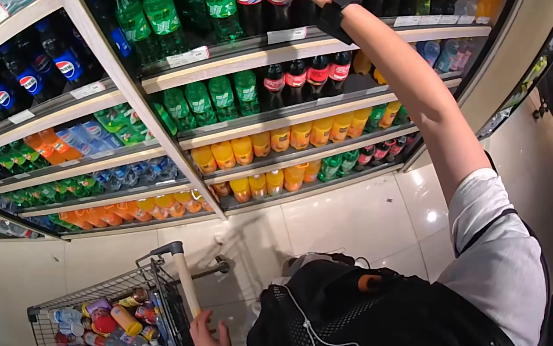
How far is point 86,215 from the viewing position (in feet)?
3.78

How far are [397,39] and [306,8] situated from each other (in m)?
0.30

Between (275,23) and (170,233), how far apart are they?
1.30 m

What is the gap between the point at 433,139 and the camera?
0.28 m

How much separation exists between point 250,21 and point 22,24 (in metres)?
0.47

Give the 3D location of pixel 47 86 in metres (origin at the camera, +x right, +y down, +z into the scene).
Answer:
(-0.583, -0.209, 0.480)

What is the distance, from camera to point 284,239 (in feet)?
4.86

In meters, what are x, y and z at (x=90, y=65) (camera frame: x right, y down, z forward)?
(-0.461, -0.263, 0.516)

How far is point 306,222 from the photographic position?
61.23 inches

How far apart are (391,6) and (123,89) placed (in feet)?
2.21

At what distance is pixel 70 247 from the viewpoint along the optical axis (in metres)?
1.33

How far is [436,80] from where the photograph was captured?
28.7 cm

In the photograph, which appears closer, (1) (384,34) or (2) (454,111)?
(2) (454,111)

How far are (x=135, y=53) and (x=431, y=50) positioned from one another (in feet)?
3.01

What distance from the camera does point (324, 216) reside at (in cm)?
157.0

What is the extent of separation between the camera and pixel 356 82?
86.3cm

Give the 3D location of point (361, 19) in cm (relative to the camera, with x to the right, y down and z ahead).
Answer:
(12.9, -20.7, 32.1)

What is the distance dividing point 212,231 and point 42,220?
1.06 meters

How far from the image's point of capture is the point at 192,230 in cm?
147.4
